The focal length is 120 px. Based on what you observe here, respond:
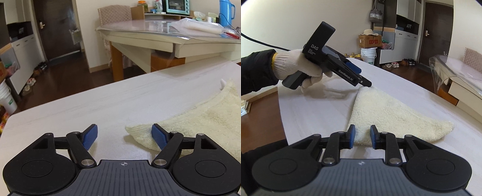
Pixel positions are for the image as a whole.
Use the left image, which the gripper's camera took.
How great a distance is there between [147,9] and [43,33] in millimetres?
2493

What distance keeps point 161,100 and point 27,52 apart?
263.4cm

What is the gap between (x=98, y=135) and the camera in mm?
175

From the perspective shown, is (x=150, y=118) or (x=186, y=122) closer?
(x=186, y=122)

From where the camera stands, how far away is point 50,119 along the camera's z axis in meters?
0.211

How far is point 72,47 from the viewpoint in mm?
2668

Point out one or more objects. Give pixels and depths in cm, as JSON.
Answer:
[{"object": "cream towel", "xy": [204, 120], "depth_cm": 14.9}, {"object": "dining table", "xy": [173, 36], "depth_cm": 26.9}, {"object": "white table", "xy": [107, 103], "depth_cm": 23.2}]

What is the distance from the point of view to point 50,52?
2.597 metres

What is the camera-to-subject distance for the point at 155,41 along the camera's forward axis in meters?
0.305

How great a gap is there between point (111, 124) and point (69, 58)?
282.5 cm

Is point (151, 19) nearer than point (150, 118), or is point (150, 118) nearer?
point (150, 118)

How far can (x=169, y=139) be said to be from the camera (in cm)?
9.5

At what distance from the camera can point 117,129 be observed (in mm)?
180

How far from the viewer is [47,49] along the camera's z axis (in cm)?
253.6

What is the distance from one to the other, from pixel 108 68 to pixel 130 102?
1.686 metres

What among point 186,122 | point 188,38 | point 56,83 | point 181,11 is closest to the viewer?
point 186,122

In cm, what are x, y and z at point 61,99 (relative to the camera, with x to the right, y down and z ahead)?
(-13.5, 0.4, 26.0)

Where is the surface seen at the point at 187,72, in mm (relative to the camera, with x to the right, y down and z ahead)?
(176, -67, 289)
